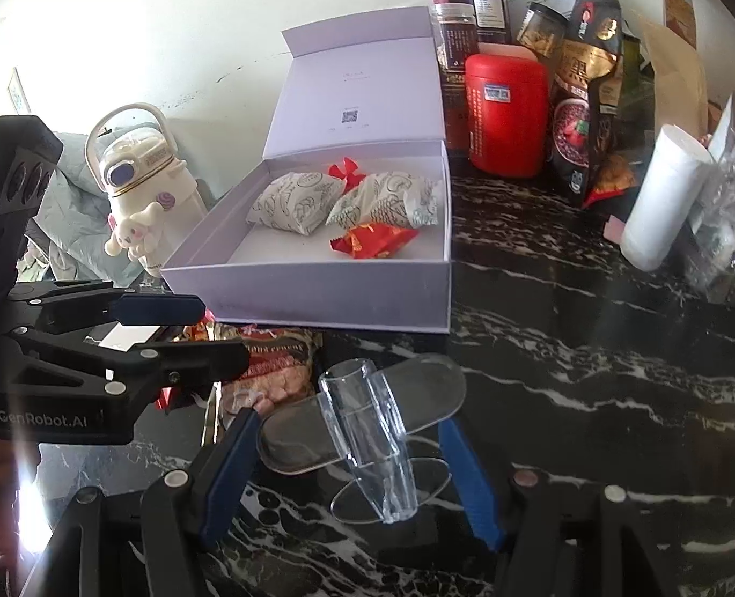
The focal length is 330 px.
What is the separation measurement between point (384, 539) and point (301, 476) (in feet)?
0.19

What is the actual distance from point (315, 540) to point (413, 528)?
0.168ft

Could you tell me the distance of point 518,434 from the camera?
16.1 cm

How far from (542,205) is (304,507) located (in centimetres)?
35.9

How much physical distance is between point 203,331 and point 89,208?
2.456ft

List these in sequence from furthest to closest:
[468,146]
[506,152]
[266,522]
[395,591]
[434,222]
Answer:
[468,146]
[506,152]
[434,222]
[266,522]
[395,591]

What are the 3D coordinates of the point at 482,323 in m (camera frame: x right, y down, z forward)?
(0.080, 0.016, 0.221)

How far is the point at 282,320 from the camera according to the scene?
0.25 metres

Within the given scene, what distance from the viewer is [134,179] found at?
0.24 meters

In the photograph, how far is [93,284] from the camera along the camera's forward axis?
14.2 cm

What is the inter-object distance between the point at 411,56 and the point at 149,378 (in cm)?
48.3

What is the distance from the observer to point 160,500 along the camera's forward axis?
5.6cm

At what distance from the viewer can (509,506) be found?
6.3 cm

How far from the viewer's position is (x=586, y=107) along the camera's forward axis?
24.2 centimetres

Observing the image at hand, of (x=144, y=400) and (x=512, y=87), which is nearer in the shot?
(x=144, y=400)

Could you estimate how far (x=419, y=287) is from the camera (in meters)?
0.20

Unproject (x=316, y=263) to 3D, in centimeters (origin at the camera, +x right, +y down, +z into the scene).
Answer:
(-3.0, -2.2, 19.7)

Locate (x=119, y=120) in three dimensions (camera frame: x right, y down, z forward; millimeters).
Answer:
(-849, -657, 788)

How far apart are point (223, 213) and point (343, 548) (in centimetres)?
31.6

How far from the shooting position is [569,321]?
0.21m

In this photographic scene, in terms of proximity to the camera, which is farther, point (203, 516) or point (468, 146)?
point (468, 146)

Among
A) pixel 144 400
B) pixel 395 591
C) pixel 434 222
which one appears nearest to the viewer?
pixel 144 400
